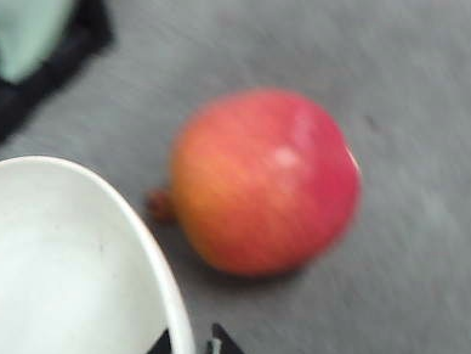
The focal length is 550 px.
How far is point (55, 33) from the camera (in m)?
0.29
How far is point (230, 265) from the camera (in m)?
0.23
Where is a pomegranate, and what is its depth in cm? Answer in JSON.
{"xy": [264, 191], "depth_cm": 20.0}
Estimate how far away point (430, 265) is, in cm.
25.0
